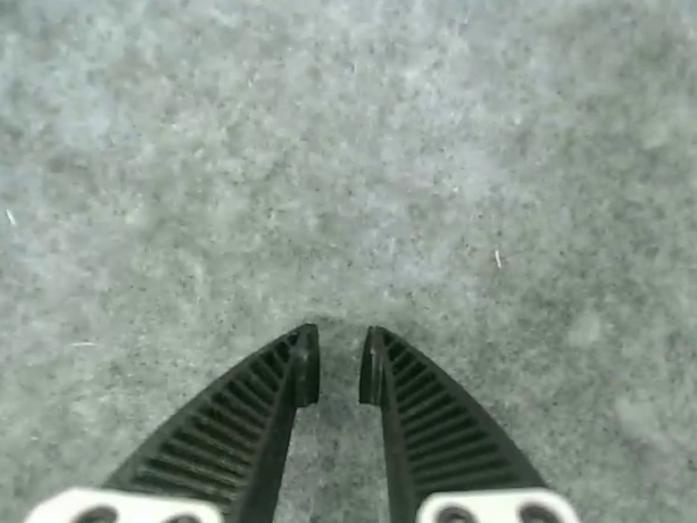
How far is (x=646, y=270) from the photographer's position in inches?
5.08

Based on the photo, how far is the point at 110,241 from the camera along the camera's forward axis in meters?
0.120

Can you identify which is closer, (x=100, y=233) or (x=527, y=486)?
(x=527, y=486)

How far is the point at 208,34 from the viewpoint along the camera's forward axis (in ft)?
0.391

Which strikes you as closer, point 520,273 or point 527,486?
point 527,486

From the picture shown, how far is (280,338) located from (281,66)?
63mm

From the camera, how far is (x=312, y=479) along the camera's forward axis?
12.6cm

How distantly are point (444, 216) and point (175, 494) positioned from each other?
8.2 cm

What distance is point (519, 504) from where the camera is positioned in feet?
0.235

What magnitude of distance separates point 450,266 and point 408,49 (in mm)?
53

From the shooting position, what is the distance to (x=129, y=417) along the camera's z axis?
123mm

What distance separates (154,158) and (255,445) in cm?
7.0

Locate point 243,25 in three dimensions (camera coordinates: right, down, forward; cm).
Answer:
(-2.4, -5.5, 11.9)

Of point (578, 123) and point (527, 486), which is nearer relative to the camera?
point (527, 486)

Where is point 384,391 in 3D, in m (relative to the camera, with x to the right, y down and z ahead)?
(0.007, 0.026, 0.103)

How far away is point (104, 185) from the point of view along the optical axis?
0.392 ft

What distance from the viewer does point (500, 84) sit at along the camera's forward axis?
0.124 m

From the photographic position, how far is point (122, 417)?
0.123m

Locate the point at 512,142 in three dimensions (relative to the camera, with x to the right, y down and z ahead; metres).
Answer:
(0.040, -0.029, 0.125)

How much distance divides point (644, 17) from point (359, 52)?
7.2 cm

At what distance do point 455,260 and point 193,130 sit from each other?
2.73 inches
